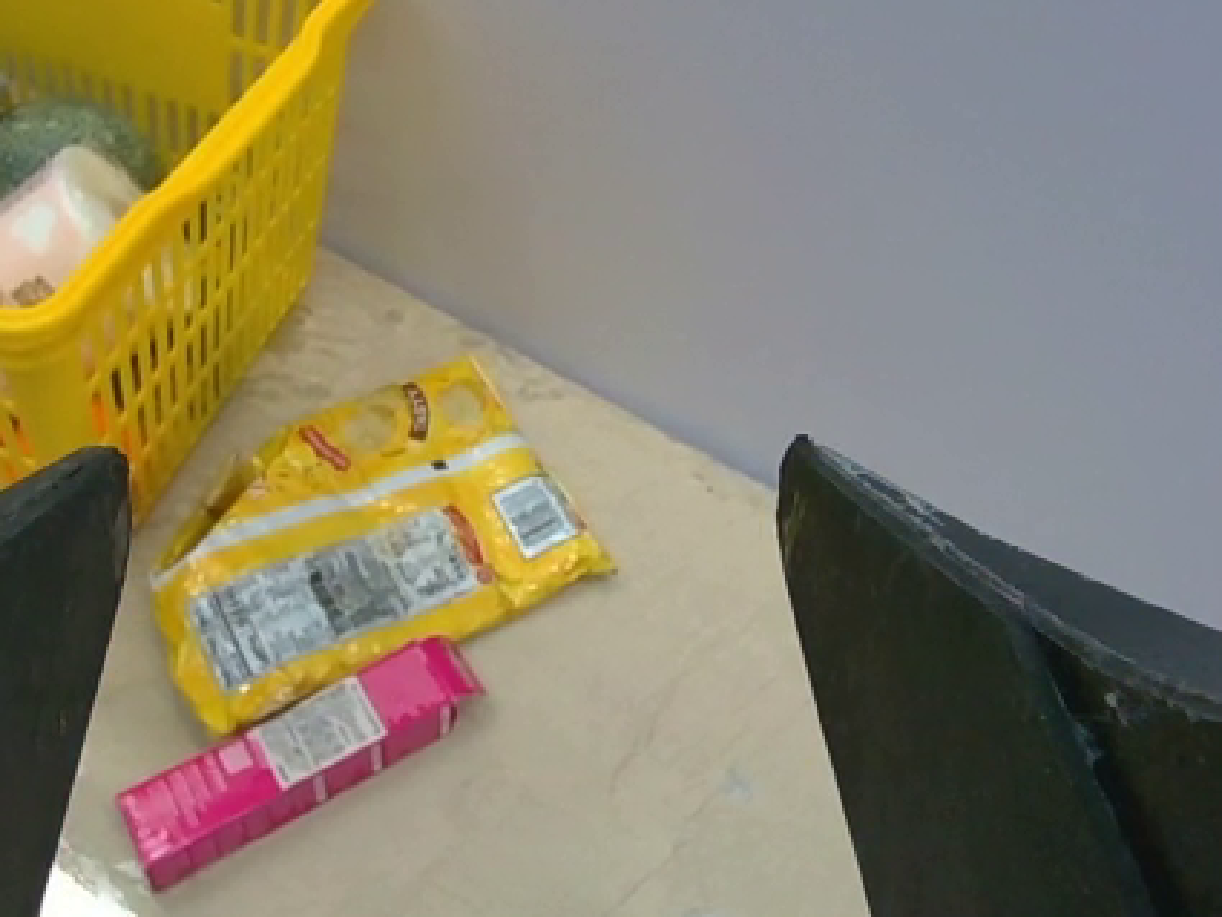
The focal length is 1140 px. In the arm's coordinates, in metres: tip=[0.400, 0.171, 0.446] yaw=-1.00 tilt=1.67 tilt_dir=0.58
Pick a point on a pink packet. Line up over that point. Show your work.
Pink packet: pixel (217, 803)
Going straight down, the gripper lands: below the picture
Gap right in the picture ≈ -0.076 m
Gap up in the picture ≈ 0.118 m
Picture right, in the arm's axes = (cos(yaw), sin(yaw)) = (cos(-1.00), sin(-1.00)) = (0.540, -0.841)
Picture up, in the arm's axes = (-sin(yaw), cos(yaw)) = (0.841, 0.540)
Move = gap right × picture right + gap up × picture up = -0.076 × (0.540, -0.841) + 0.118 × (0.841, 0.540) = (0.058, 0.128) m
New position = tip + move = (0.400, 0.171) + (0.058, 0.128) = (0.458, 0.299) m
Length of the move = √(0.058² + 0.128²) = 0.141 m
Lined up before the move (within 0.02 m)? 0.141 ≥ 0.02, so no
